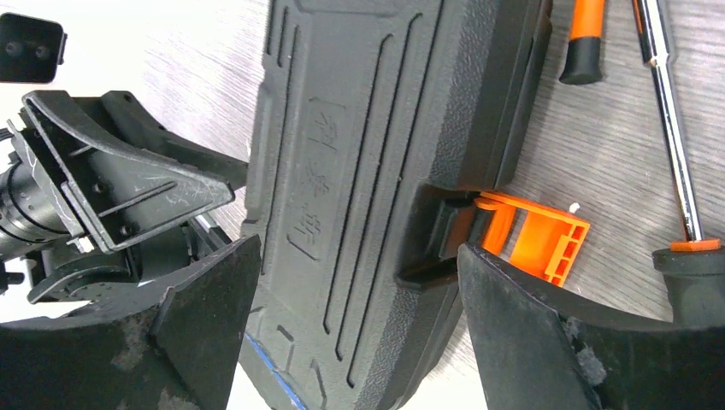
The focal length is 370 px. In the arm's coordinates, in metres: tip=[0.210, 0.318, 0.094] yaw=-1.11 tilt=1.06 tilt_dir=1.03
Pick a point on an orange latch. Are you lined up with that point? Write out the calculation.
Orange latch: pixel (552, 234)
Where the gripper would land if it went straight down: (378, 244)
Gap right in the image ≈ 0.052 m
Gap up in the image ≈ 0.003 m
Image right, in the arm's axes = (cos(yaw), sin(yaw)) = (cos(-1.11), sin(-1.11)) = (0.445, -0.896)
Image up, in the arm's axes = (-sin(yaw), cos(yaw)) = (0.896, 0.445)
Move = gap right × image right + gap up × image up = 0.052 × (0.445, -0.896) + 0.003 × (0.896, 0.445) = (0.026, -0.045) m
Target = tip + move = (0.210, 0.318) + (0.026, -0.045) = (0.236, 0.273) m
Distance to move = √(0.026² + (-0.045)²) = 0.052 m
Lined up (within 0.02 m)? 0.052 ≥ 0.02, so no
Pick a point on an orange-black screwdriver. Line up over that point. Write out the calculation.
Orange-black screwdriver: pixel (582, 72)
Where the gripper would land if it went straight down: (378, 244)
Gap right in the image ≈ 0.065 m
Gap up in the image ≈ 0.072 m
Image right, in the arm's axes = (cos(yaw), sin(yaw)) = (cos(-1.11), sin(-1.11)) = (0.445, -0.896)
Image up, in the arm's axes = (-sin(yaw), cos(yaw)) = (0.896, 0.445)
Move = gap right × image right + gap up × image up = 0.065 × (0.445, -0.896) + 0.072 × (0.896, 0.445) = (0.093, -0.026) m
Target = tip + move = (0.210, 0.318) + (0.093, -0.026) = (0.303, 0.292) m
Distance to move = √(0.093² + (-0.026)²) = 0.097 m
Lined up before moving (within 0.02 m)? 0.097 ≥ 0.02, so no
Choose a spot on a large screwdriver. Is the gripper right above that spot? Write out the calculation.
Large screwdriver: pixel (691, 264)
Where the gripper would land if it went straight down: (378, 244)
Gap right in the image ≈ 0.100 m
Gap up in the image ≈ -0.001 m
Image right, in the arm's axes = (cos(yaw), sin(yaw)) = (cos(-1.11), sin(-1.11)) = (0.445, -0.896)
Image up, in the arm's axes = (-sin(yaw), cos(yaw)) = (0.896, 0.445)
Move = gap right × image right + gap up × image up = 0.100 × (0.445, -0.896) + (-0.001) × (0.896, 0.445) = (0.044, -0.090) m
Target = tip + move = (0.210, 0.318) + (0.044, -0.090) = (0.254, 0.228) m
Distance to move = √(0.044² + (-0.090)²) = 0.100 m
Lined up (within 0.02 m)? 0.100 ≥ 0.02, so no
